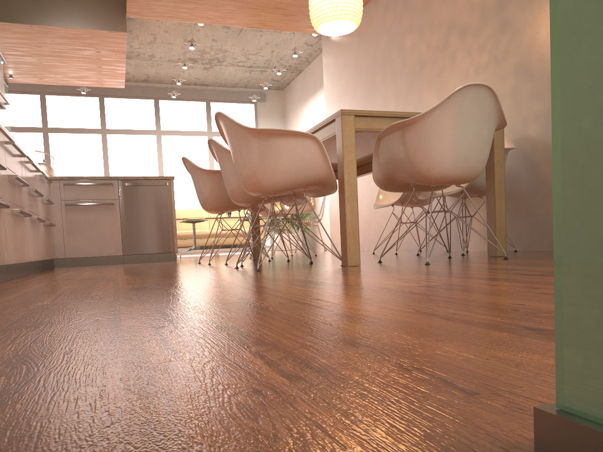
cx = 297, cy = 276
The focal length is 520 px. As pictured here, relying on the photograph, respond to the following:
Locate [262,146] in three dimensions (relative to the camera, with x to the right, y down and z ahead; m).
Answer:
(-0.18, -0.67, 2.68)

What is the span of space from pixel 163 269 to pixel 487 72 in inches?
116

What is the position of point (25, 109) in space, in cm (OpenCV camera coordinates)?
(-499, -306, 953)

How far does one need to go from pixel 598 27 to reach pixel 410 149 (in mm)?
2455

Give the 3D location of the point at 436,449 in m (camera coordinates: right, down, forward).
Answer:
(0.09, 0.11, 0.34)

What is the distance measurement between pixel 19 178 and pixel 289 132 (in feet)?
5.79

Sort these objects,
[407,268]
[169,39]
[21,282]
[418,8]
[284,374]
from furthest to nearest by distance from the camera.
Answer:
[169,39], [418,8], [21,282], [407,268], [284,374]

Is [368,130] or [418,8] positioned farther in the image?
[418,8]

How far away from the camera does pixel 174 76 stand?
32.5ft

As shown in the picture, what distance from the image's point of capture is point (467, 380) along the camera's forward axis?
0.50 metres

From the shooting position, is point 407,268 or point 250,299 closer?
point 250,299

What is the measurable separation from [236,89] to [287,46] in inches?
94.5

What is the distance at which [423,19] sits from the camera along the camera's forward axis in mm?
4884

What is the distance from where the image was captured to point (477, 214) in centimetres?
434

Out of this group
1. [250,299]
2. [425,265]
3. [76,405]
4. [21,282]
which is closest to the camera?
[76,405]

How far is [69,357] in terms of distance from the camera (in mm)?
694

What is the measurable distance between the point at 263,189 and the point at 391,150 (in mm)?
713

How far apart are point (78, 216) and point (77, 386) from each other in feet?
16.7

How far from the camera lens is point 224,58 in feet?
29.7

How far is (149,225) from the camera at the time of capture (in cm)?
541

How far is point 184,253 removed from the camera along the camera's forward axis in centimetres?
1058

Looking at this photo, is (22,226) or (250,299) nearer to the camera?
(250,299)

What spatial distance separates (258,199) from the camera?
3.45 m
